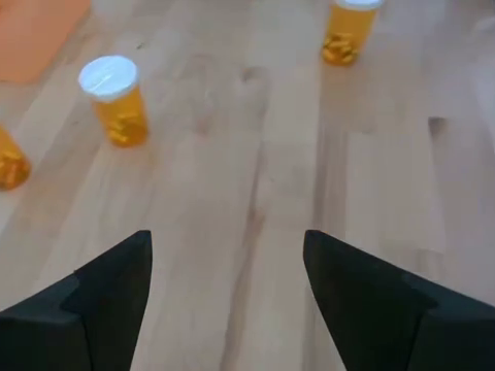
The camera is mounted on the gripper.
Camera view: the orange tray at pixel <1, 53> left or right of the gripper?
Left

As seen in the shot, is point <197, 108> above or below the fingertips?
Above

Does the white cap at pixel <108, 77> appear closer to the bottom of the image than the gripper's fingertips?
No

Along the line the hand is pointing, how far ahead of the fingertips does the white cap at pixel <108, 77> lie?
6.6 inches

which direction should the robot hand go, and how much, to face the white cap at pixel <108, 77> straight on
Left 3.1 inches and up 1.9 inches

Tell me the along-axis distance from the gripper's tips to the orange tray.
9.9 inches

